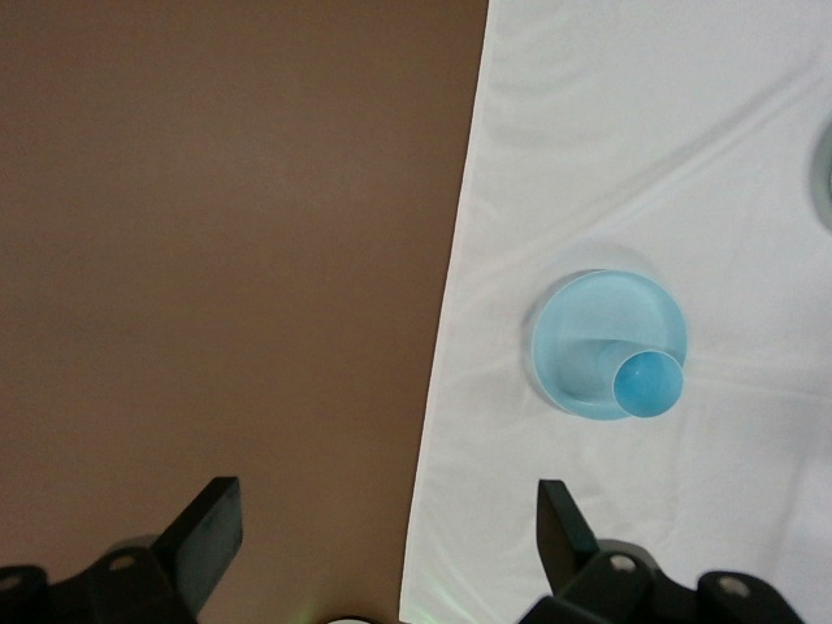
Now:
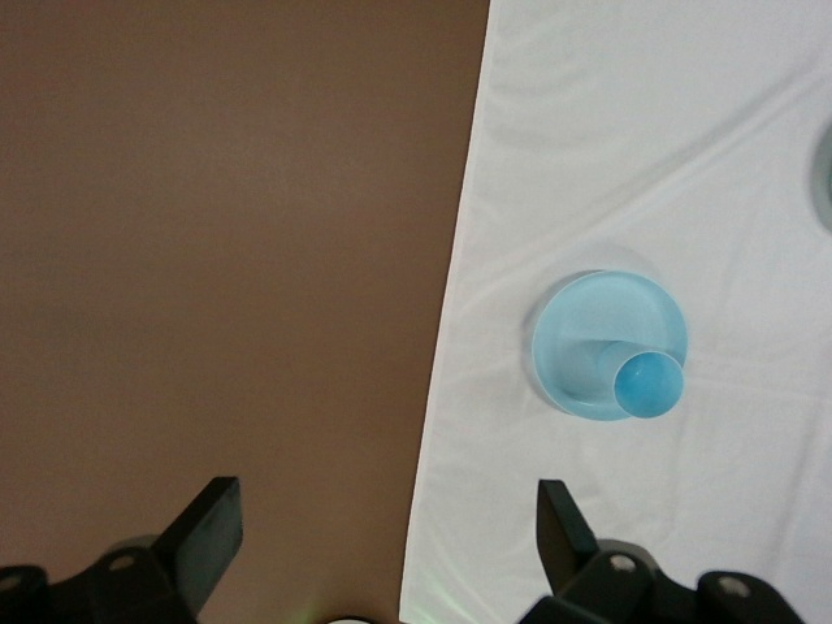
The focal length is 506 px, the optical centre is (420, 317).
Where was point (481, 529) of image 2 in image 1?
[481, 529]
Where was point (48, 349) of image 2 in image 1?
[47, 348]
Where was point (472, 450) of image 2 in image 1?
[472, 449]
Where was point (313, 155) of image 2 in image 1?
[312, 154]
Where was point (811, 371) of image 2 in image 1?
[811, 370]
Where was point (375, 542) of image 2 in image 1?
[374, 542]
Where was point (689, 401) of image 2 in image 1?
[689, 400]
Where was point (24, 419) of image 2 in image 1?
[23, 419]
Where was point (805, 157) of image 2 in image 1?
[804, 156]
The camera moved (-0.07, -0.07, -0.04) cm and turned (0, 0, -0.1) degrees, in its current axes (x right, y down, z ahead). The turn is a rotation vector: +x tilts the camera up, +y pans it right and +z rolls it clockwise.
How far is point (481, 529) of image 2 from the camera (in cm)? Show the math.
Same point in image 1: (481, 529)
Lens distortion: small
Corrected for the turn = (481, 529) rotated by (0, 0, 0.1) degrees = (481, 529)
Disparity in x = 481 − 481 = 0 px, too small to triangulate
Depth ≈ 66.3 cm
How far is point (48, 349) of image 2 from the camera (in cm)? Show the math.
Same point in image 1: (47, 348)
Lens distortion: small
Corrected for the turn = (47, 348) rotated by (0, 0, 0.1) degrees = (47, 347)
Disparity in y = 347 − 349 = -2 px, too small to triangulate
Depth ≈ 64.0 cm
